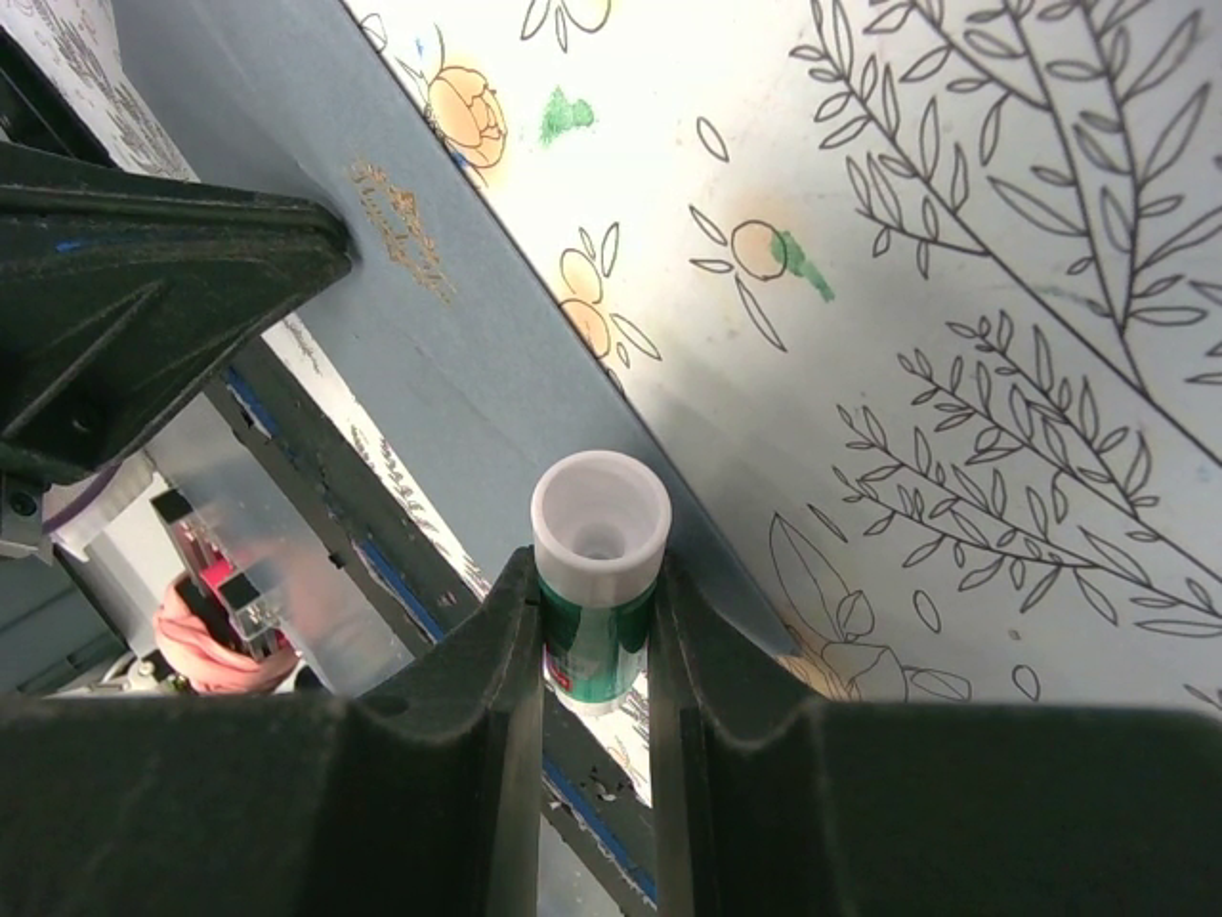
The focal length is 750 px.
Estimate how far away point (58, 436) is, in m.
0.167
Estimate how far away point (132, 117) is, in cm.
23.4
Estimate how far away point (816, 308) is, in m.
0.095
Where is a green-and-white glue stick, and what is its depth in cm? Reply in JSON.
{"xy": [600, 507], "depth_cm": 11.3}
